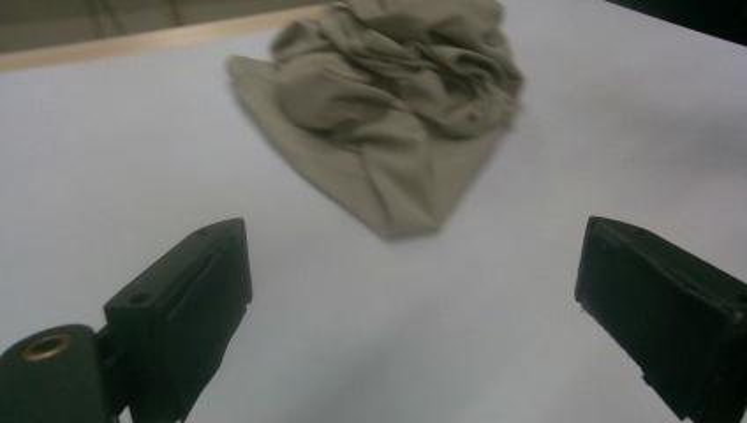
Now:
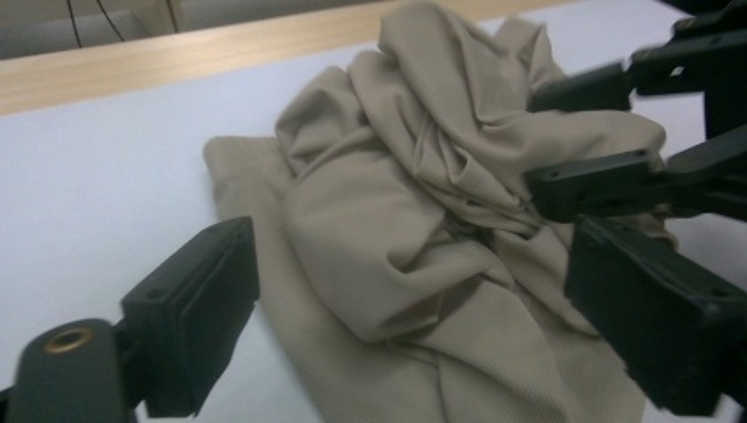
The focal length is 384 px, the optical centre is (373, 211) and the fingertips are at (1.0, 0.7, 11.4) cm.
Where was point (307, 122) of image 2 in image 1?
[288, 45]
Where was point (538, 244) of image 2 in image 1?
[422, 81]
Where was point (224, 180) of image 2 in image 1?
[240, 78]
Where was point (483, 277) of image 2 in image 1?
[389, 107]
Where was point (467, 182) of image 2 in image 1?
[375, 43]
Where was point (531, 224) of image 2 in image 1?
[417, 67]
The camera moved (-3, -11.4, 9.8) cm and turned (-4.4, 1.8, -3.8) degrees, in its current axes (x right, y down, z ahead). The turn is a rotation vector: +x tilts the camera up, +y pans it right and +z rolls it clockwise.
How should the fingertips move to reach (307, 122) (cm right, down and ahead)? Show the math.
In image 1: (288, 45)
Lens distortion: small
Corrected for the turn = (288, 45) rotated by (4.4, -1.8, 3.8) degrees = (284, 1)
Shift in y = 1 − 122 = -121 px
Pixels from centre = 1 − 211 = -210 px
Depth = (focal length × move down − pixels from centre × move ahead) / shift = (384 × (-11.4) − (-210) × 9.8) / (-121) = (-4377.6 − (-2058)) / (-121) = -2319.6 / (-121) = 19.2 cm
Right of the camera = (x − centre x) × depth / focal length = (307 − 373) × 19.2 / 384 = -3.3 cm
Down from the camera = (y − centre y) × depth / focal length = (122 − 211) × 19.2 / 384 = -4.5 cm
From the fingertips = (right, down, depth) − fingertips = (-3.3, -4.5, 19.2) − (1.0, 0.7, 11.4) = (-4.3, -5.2, 7.8) cm
Is that point where the fingertips would close? no
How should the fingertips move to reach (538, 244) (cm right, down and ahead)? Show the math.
In image 1: (422, 81)
Lens distortion: small
Corrected for the turn = (422, 81) rotated by (4.4, -1.8, 3.8) degrees = (421, 51)
Shift in y = 51 − 244 = -193 px
Pixels from centre = 51 − 211 = -160 px
Depth = (focal length × move down − pixels from centre × move ahead) / shift = (384 × (-11.4) − (-160) × 9.8) / (-193) = (-4377.6 − (-1568)) / (-193) = -2809.6 / (-193) = 14.6 cm
Right of the camera = (x − centre x) × depth / focal length = (538 − 373) × 14.6 / 384 = 6.3 cm
Down from the camera = (y − centre y) × depth / focal length = (244 − 211) × 14.6 / 384 = 1.3 cm
From the fingertips = (right, down, depth) − fingertips = (6.3, 1.3, 14.6) − (1.0, 0.7, 11.4) = (5.3, 0.6, 3.2) cm
Is that point where the fingertips would close? no
